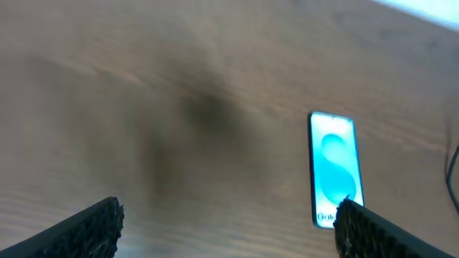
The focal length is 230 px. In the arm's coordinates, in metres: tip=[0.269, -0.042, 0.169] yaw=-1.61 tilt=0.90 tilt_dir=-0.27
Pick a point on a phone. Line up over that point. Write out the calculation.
Phone: pixel (333, 153)
Where the gripper would land: (184, 222)
Error right in the image: about 0.201 m
Error up in the image: about 0.095 m
Image right, in the arm's axes = (cos(yaw), sin(yaw)) = (cos(-1.61), sin(-1.61)) = (-0.039, -0.999)
Image up, in the arm's axes = (-sin(yaw), cos(yaw)) = (0.999, -0.039)
Move = error right * image right + error up * image up = 0.201 * (-0.039, -0.999) + 0.095 * (0.999, -0.039) = (0.087, -0.205) m
Target = tip + move = (0.269, -0.042) + (0.087, -0.205) = (0.356, -0.247) m
Distance to move = sqrt(0.087^2 + (-0.205)^2) = 0.223 m
Already lined up (within 0.02 m)? 0.223 >= 0.02, so no
